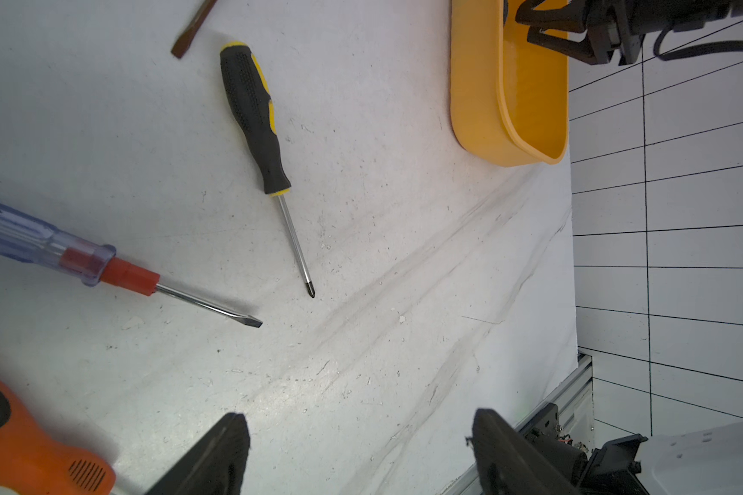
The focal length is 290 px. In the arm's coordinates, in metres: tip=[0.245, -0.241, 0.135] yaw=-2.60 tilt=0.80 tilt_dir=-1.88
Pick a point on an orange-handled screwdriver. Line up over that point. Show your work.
Orange-handled screwdriver: pixel (50, 468)
Spot straight below the gripper: (238, 344)
Gap right in the picture ~ -0.083 m
Gap up in the picture ~ -0.034 m
Picture right, in the arm's axes = (cos(yaw), sin(yaw)) = (cos(-2.60), sin(-2.60)) = (-0.857, -0.516)
Picture up, in the arm's axes = (-sin(yaw), cos(yaw)) = (0.516, -0.857)
Move = gap right * picture right + gap up * picture up = -0.083 * (-0.857, -0.516) + (-0.034) * (0.516, -0.857) = (0.054, 0.072) m
New position = tip + move = (0.245, -0.241) + (0.054, 0.072) = (0.299, -0.169) m
Distance to move = sqrt(0.054**2 + 0.072**2) = 0.090 m
Already lined up (within 0.02 m)? 0.090 >= 0.02, so no
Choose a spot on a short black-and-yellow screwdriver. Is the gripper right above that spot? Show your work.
Short black-and-yellow screwdriver: pixel (245, 82)
Spot straight below the gripper: (238, 344)
Gap right in the picture ~ -0.005 m (measured parallel to the ground, though from here the point appears right of the landing spot)
Gap up in the picture ~ 0.147 m
Picture right, in the arm's axes = (cos(yaw), sin(yaw)) = (cos(-2.60), sin(-2.60)) = (-0.857, -0.516)
Picture up, in the arm's axes = (-sin(yaw), cos(yaw)) = (0.516, -0.857)
Move = gap right * picture right + gap up * picture up = -0.005 * (-0.857, -0.516) + 0.147 * (0.516, -0.857) = (0.080, -0.123) m
New position = tip + move = (0.245, -0.241) + (0.080, -0.123) = (0.325, -0.364) m
Distance to move = sqrt(0.080**2 + (-0.123)**2) = 0.147 m
Lined up (within 0.02 m)? 0.147 >= 0.02, so no
